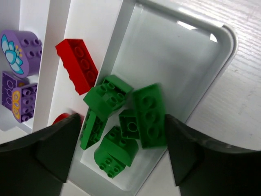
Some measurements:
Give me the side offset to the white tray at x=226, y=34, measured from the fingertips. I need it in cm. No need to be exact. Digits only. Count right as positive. 8
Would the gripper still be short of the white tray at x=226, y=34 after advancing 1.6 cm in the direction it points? yes
